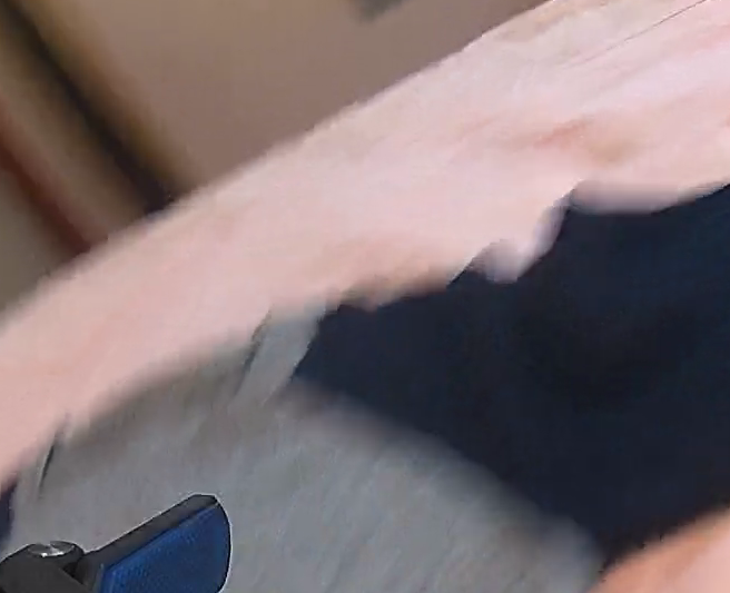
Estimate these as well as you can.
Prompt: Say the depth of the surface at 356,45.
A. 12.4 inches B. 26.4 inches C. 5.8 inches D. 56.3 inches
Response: D.

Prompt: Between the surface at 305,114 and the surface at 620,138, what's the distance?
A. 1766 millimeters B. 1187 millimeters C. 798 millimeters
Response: B.

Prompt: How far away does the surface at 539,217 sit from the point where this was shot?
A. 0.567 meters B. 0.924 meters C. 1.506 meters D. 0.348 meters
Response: D.

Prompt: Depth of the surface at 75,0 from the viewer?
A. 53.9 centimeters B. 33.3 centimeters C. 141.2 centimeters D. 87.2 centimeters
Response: C.

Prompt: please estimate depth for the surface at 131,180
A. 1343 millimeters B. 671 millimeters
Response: A.

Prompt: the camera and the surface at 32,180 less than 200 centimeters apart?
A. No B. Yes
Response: B.

